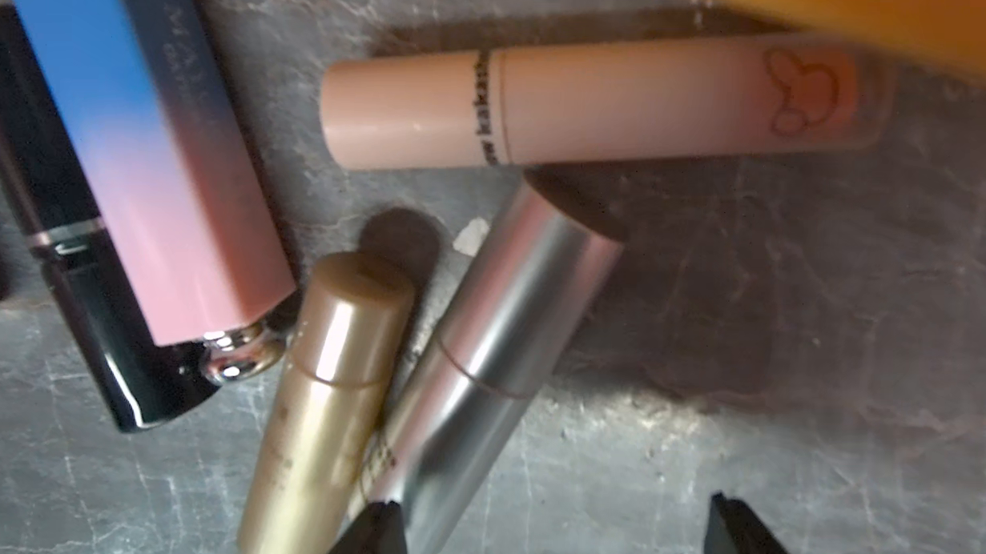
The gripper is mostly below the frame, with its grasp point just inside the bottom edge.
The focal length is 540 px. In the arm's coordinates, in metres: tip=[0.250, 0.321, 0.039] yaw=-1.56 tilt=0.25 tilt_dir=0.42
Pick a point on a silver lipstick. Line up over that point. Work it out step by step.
Silver lipstick: pixel (497, 357)
Spot straight below the gripper: (565, 439)
Gap right in the image ~ -0.012 m
Gap up in the image ~ 0.028 m
Image right, in the arm's axes = (cos(yaw), sin(yaw)) = (cos(-1.56), sin(-1.56)) = (0.011, -1.000)
Image up, in the arm's axes = (-sin(yaw), cos(yaw)) = (1.000, 0.011)
Move = gap right * image right + gap up * image up = -0.012 * (0.011, -1.000) + 0.028 * (1.000, 0.011) = (0.028, 0.012) m
New position = tip + move = (0.250, 0.321) + (0.028, 0.012) = (0.278, 0.333) m
Distance to move = sqrt(0.028**2 + 0.012**2) = 0.030 m
Lined up before the move (within 0.02 m)? 0.030 >= 0.02, so no
